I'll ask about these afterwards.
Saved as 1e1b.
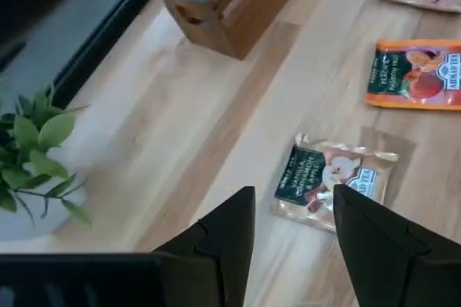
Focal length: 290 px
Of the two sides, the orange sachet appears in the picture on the right.
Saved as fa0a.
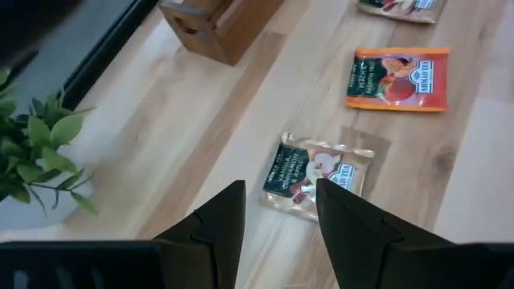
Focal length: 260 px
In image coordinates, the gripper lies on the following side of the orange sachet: left.
